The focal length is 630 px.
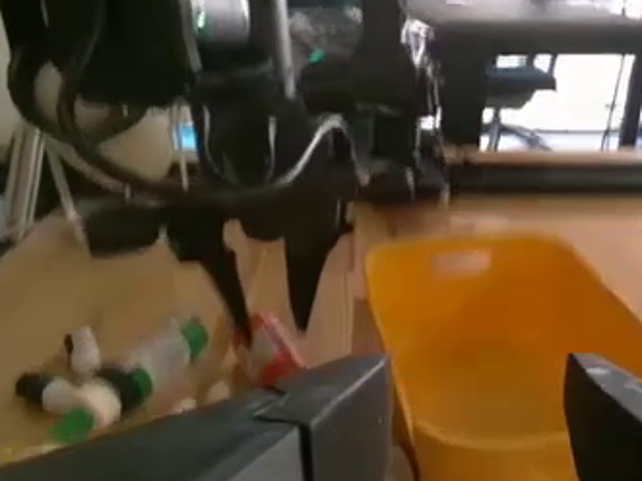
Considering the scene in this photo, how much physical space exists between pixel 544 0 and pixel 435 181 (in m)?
0.859

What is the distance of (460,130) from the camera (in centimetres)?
105.7

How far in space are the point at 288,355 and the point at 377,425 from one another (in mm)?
322

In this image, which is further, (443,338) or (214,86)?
(443,338)

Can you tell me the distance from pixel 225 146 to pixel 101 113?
0.845 ft

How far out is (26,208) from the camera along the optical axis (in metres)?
0.666

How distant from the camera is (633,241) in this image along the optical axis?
0.588m

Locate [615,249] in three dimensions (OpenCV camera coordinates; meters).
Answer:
(0.287, 0.008, 0.577)

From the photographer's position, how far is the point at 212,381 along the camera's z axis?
0.434 meters

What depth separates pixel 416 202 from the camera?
27.22 inches

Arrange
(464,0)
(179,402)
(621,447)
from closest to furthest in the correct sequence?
(621,447) → (179,402) → (464,0)

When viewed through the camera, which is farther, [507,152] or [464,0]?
[464,0]

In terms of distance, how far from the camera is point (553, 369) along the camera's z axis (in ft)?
1.348

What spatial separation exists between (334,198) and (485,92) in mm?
786

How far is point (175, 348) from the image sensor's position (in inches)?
16.81

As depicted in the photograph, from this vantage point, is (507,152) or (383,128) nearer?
(383,128)

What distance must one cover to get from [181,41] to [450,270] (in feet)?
0.805

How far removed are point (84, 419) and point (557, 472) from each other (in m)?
0.263

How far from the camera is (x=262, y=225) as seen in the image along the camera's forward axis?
1.224ft

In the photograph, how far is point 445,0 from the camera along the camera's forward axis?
1255 mm

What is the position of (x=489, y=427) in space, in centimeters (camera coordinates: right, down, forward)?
(10.2, 11.4, 36.7)

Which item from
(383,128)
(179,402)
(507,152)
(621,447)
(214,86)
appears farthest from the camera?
(507,152)

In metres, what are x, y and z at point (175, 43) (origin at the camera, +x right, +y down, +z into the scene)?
(-0.055, -0.076, 0.262)
